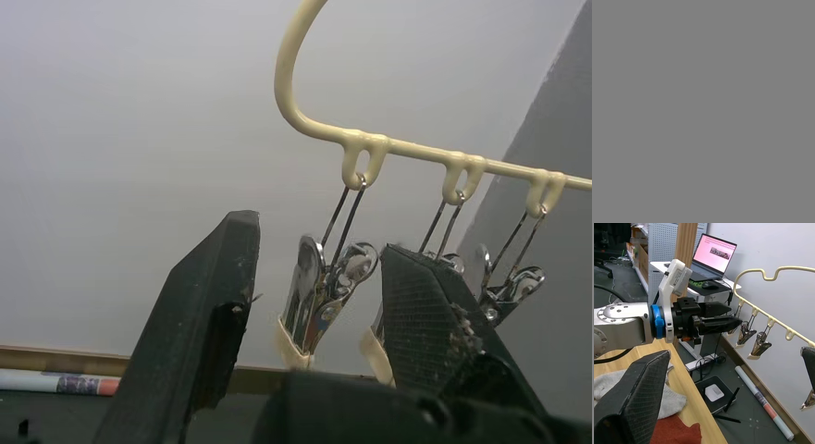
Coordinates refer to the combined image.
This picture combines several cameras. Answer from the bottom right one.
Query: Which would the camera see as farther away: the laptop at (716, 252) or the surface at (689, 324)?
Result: the laptop at (716, 252)
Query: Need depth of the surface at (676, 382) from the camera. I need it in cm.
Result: roughly 48.0 cm
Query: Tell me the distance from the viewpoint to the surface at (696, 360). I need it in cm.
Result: roughly 135.9 cm
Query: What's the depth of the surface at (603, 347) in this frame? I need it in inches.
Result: roughly 9.8 in
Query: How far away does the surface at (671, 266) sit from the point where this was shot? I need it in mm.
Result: roughly 277 mm
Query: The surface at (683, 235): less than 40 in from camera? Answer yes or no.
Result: yes
